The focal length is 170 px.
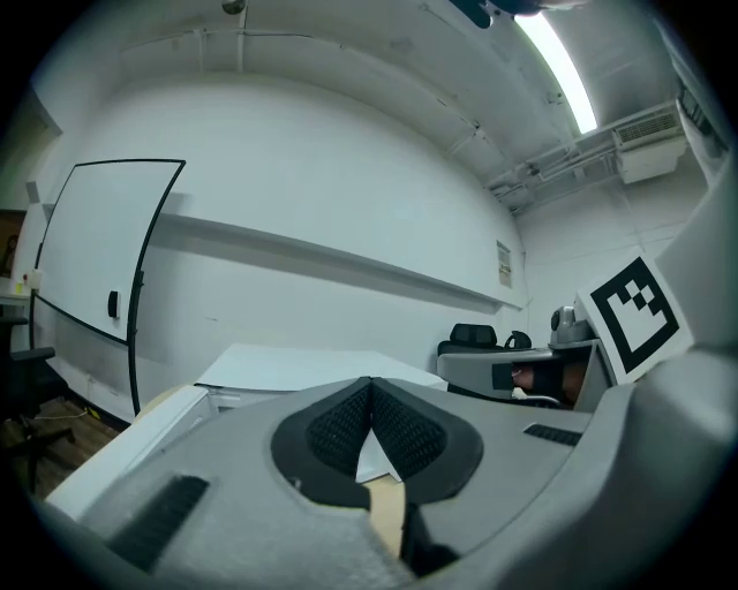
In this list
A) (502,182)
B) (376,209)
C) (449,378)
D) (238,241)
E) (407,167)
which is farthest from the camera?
(502,182)

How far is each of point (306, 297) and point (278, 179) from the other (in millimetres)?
712

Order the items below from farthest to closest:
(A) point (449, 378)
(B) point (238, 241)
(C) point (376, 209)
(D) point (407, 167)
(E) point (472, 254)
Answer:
(E) point (472, 254) > (D) point (407, 167) > (C) point (376, 209) > (B) point (238, 241) > (A) point (449, 378)

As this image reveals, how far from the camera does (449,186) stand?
4.839ft

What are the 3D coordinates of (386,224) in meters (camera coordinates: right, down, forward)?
(0.120, -0.455, 1.097)

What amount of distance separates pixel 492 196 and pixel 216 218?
3.02m

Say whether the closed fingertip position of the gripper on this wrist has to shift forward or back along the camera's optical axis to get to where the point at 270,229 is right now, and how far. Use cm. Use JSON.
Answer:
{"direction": "forward", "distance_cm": 68.8}

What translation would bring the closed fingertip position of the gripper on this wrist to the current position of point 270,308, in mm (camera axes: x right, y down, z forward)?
(-554, 32, 783)

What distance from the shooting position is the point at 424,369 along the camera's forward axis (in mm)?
1280

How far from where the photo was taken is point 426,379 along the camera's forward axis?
12.90 inches

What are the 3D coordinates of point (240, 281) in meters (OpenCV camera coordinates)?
(-0.706, -0.062, 0.834)

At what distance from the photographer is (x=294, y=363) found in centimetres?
33.6

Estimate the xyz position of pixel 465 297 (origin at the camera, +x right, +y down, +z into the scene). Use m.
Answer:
(0.943, 0.048, 1.571)

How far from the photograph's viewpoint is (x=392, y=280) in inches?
48.42

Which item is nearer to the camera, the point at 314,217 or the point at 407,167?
the point at 314,217

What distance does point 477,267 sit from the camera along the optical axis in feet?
5.00

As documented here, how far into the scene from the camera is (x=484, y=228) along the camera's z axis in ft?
5.57

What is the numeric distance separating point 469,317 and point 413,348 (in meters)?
0.77

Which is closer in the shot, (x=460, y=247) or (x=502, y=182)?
(x=460, y=247)

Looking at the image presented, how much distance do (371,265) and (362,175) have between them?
630 millimetres

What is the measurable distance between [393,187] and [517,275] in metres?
2.20

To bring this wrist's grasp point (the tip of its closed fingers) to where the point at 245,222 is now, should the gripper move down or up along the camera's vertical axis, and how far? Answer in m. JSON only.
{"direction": "up", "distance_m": 0.411}

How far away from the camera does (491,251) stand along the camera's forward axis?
171.1cm

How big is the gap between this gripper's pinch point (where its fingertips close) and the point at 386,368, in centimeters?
31.1

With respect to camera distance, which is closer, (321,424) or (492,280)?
(321,424)

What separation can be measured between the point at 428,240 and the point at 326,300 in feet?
2.82

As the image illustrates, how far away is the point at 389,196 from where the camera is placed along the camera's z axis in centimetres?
113.2
